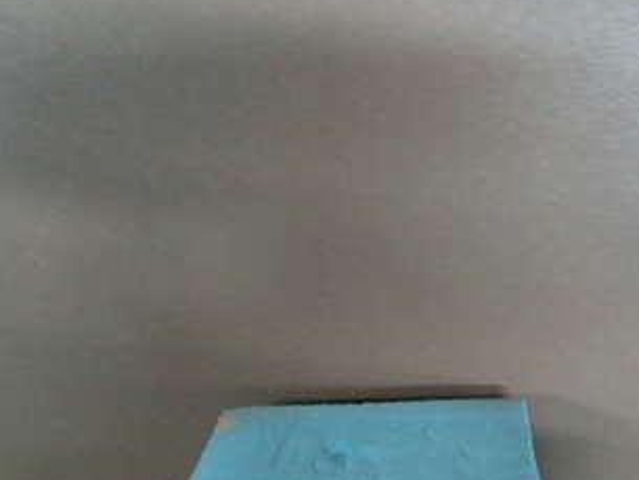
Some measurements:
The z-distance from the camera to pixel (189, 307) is 0.174m.
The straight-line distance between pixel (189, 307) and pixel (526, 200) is 0.073m.
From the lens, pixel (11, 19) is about 0.167m away.
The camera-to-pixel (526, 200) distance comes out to 0.158m.
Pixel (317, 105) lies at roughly 0.161m from the camera.
